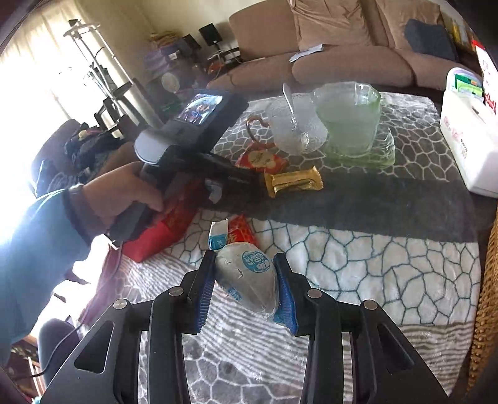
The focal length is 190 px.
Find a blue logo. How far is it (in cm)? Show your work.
Location: (256, 262)
Edge pixels: (242, 261), (269, 261)
Apparent size = 269 - 242 = 27 px
Real size ≈ 1.6 cm
Depth = focal length * real size / apparent size = 190 * 1.6 / 27 = 11.3 cm
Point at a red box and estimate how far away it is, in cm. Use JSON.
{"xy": [155, 236], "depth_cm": 28.1}
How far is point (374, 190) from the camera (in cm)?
21.0
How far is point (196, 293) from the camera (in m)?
0.081
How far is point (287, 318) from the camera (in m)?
0.076
